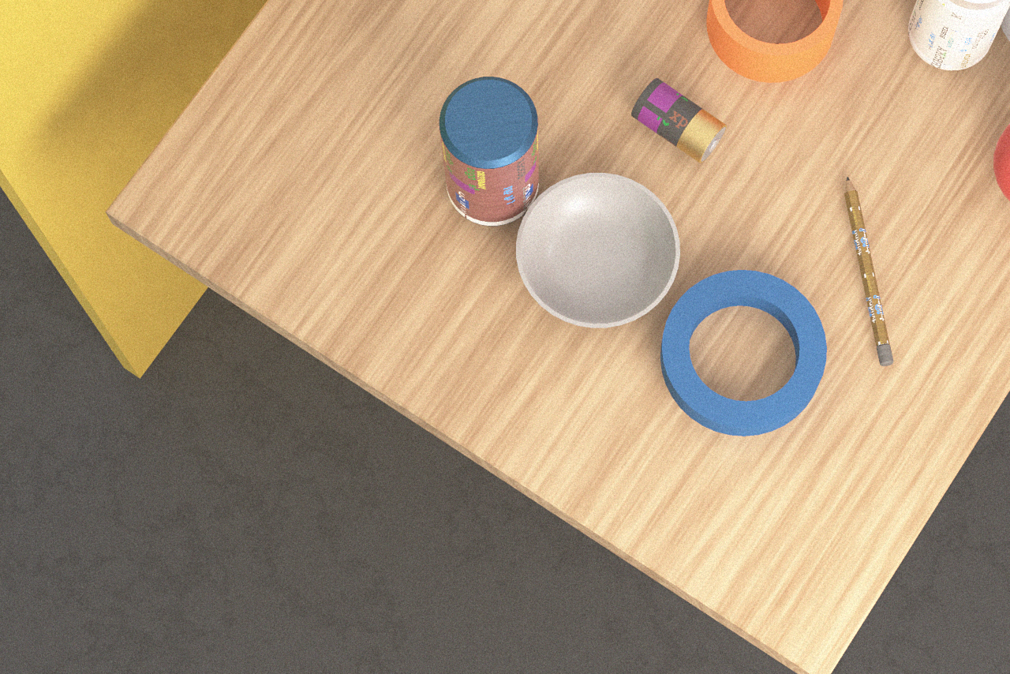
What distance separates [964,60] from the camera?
1.56m

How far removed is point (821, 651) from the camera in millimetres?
1466

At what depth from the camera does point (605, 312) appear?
5.007 ft

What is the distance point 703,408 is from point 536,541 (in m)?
0.65

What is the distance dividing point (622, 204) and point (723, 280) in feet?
0.30

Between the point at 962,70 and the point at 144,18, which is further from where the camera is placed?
the point at 144,18

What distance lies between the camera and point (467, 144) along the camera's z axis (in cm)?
144.4

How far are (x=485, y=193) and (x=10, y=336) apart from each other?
852mm

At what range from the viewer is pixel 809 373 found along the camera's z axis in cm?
149.6

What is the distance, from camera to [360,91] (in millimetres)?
1588

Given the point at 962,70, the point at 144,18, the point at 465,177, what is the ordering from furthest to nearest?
the point at 144,18
the point at 962,70
the point at 465,177

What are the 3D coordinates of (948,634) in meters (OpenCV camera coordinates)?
(0.423, 0.285, 2.082)

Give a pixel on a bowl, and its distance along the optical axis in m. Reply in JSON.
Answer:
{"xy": [597, 250], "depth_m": 1.546}

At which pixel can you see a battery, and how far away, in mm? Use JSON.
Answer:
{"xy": [678, 120], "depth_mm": 1543}

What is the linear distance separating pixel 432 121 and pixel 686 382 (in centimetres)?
27.2

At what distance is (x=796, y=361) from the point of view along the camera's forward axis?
4.975ft

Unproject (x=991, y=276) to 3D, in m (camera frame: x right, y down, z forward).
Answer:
(0.343, -0.043, 1.539)

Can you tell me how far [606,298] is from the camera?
1.53m

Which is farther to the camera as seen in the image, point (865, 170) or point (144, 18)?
point (144, 18)
